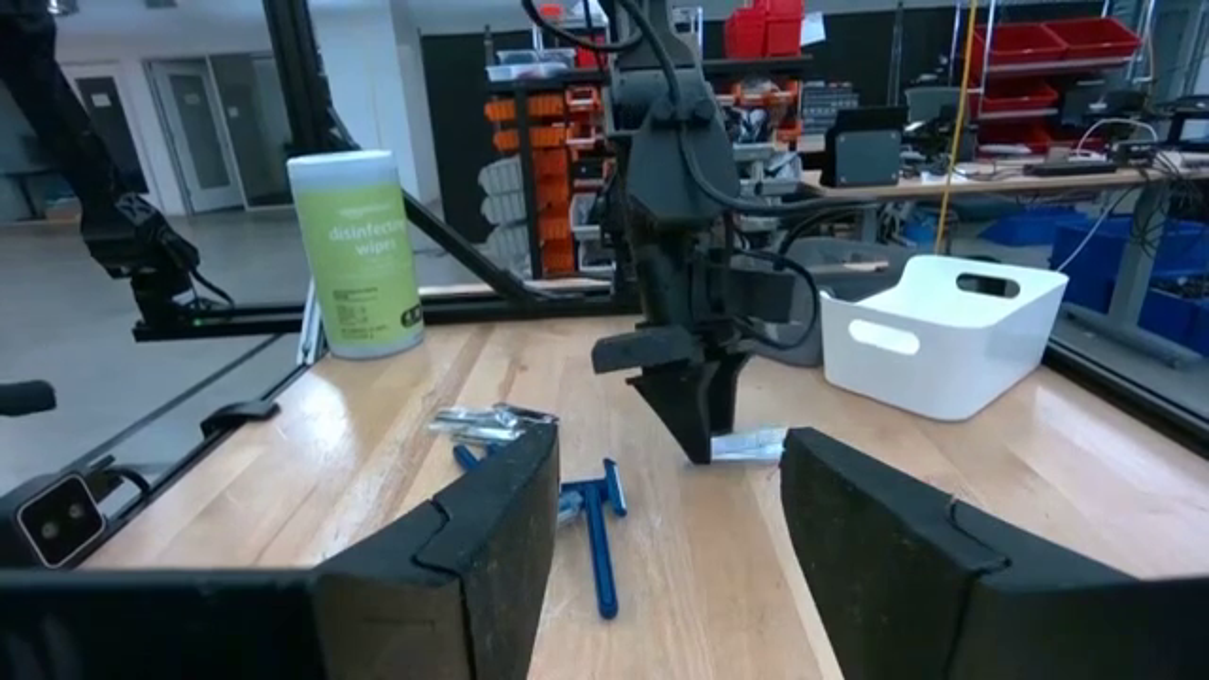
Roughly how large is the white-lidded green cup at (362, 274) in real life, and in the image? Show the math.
Physical size ~ 20.8 cm
Opposite edges: (338, 153), (379, 355)
Apparent size = sqrt((379 - 338)**2 + (355 - 153)**2) = 206 px
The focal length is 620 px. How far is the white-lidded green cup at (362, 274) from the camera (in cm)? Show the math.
Depth = focal length * physical size / apparent size = 620 * 20.8 / 206 = 62.6 cm
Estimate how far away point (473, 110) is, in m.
4.036
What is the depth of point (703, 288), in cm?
39.0
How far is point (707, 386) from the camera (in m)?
0.405
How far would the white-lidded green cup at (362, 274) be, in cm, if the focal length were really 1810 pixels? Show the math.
Depth = focal length * physical size / apparent size = 1810 * 20.8 / 206 = 182.8 cm
